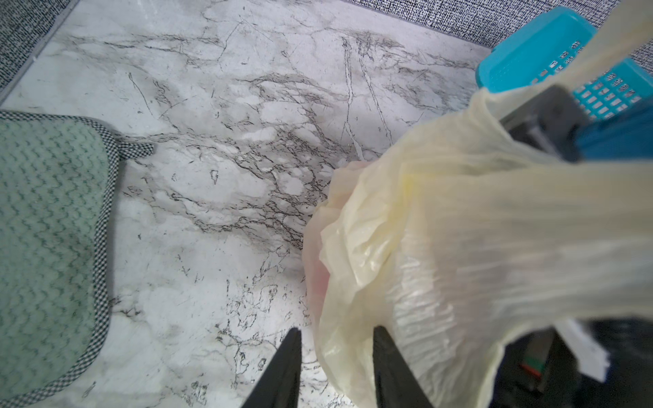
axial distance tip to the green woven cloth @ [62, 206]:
10.9 centimeters
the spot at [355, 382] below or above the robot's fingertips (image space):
below
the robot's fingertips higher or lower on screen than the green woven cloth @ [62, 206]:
lower
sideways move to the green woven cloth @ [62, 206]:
22.8 centimeters to the left
